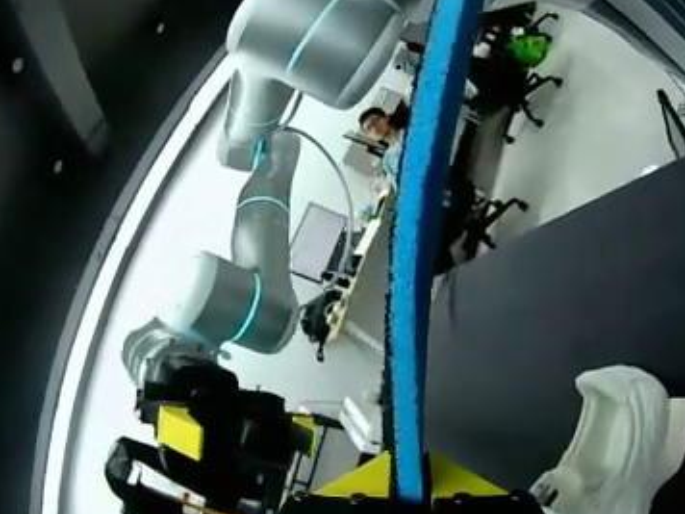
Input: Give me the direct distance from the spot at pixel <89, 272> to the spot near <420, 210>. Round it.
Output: Approx. 3.2 meters
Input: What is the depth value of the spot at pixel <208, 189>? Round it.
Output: Approx. 3.4 meters
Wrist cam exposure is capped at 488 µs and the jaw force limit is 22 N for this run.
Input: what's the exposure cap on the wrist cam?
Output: The wrist cam exposure is capped at 488 µs.
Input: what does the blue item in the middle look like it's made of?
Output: Foam or a felt-like material
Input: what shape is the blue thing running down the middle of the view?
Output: It's a long, narrow strip with a slight curve.
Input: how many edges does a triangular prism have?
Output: A triangular prism has nine edges.
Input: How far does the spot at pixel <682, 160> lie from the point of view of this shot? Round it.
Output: Approx. 0.4 meters
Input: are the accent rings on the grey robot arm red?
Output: No, they're teal.
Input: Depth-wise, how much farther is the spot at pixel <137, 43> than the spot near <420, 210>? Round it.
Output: Approx. 2.8 meters
